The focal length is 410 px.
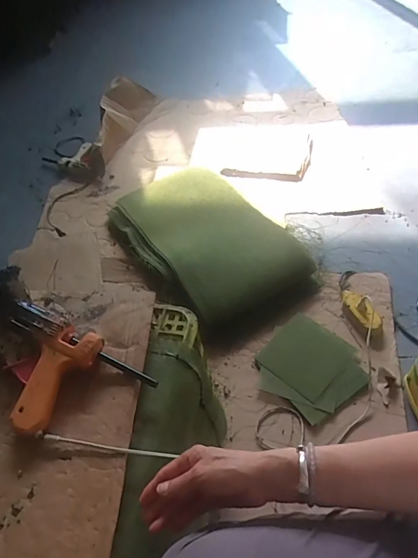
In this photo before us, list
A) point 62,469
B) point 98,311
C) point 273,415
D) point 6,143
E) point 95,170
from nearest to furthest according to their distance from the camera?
point 62,469
point 98,311
point 273,415
point 95,170
point 6,143

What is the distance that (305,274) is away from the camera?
107.9 cm

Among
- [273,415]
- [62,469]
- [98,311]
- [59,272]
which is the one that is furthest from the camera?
[59,272]

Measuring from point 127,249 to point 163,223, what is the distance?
0.423 feet

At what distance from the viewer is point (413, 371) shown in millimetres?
823

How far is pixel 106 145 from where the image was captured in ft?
5.047

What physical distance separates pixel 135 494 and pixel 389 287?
32.12 inches

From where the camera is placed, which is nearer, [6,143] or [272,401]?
[272,401]

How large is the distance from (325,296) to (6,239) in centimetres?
104.4

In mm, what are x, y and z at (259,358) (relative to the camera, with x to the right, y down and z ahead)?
(118, 186, 947)

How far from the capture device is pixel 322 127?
4.991 ft

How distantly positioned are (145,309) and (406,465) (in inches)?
16.80

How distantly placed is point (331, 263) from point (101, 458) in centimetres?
82.6

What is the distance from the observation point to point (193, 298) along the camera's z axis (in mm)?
1016

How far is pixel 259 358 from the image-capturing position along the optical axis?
0.947 metres

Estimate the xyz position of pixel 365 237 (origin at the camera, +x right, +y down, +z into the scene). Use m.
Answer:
(0.451, -0.116, 1.184)

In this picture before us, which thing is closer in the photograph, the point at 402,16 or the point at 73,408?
the point at 73,408

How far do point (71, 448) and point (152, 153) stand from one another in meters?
1.215

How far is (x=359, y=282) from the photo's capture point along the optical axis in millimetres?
1065

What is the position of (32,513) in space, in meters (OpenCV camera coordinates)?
(-0.213, 0.283, 0.487)

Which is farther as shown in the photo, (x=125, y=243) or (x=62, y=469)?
(x=125, y=243)

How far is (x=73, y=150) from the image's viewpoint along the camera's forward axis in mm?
1684

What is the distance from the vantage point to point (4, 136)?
1780 mm
